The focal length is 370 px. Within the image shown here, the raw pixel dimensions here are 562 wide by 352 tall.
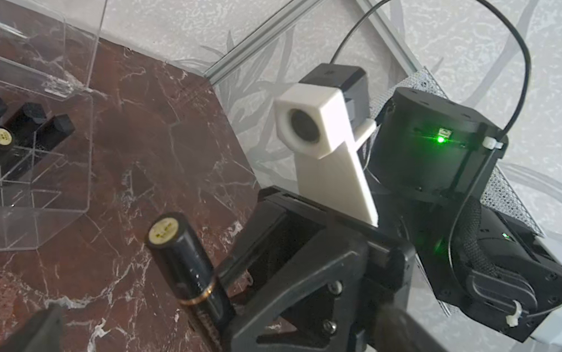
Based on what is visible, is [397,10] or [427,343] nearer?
[427,343]

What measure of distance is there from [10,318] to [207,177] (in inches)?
15.47

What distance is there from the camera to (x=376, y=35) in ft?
2.652

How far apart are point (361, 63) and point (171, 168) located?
485mm

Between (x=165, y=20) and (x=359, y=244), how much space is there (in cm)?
60.0

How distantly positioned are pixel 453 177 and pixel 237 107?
70.5 centimetres

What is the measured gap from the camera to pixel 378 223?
264mm

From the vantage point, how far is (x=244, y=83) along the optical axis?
2.988 feet

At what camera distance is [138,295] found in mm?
390

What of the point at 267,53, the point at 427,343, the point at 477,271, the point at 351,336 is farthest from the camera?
the point at 267,53

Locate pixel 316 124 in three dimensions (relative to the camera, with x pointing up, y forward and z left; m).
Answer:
(0.026, 0.197, -0.017)

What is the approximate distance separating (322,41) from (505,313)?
26.34 inches

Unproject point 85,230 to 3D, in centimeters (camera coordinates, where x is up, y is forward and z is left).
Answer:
(-5.1, 36.1, 19.8)

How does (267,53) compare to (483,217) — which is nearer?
(483,217)

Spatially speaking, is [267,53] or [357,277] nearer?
[357,277]

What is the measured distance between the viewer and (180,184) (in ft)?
1.809

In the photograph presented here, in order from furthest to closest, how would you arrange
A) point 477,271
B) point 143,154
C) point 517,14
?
point 517,14
point 143,154
point 477,271

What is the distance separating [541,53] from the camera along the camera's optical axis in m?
0.731

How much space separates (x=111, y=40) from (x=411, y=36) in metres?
0.597

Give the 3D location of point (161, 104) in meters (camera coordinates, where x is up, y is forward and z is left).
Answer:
(0.115, 0.612, 0.206)

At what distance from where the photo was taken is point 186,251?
5.72 inches

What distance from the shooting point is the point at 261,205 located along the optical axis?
23.8 centimetres

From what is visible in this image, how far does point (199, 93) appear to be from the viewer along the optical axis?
30.21 inches
